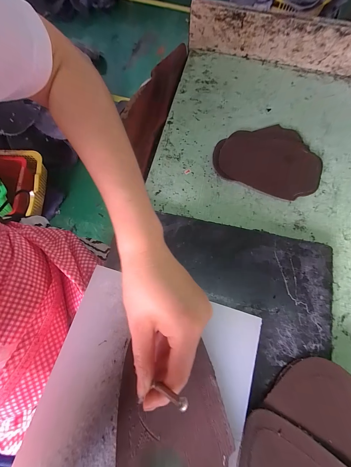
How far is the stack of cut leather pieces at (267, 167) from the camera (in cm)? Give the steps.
Edge pixels: (215, 145), (319, 183)
True span ~ 18.3 cm
Span in pixels = sqrt((319 - 215)**2 + (183 - 145)**2) = 111 px
Focal length ~ 200 px
Depth = focal length * true span / span in pixels = 200 * 18.3 / 111 = 33.0 cm
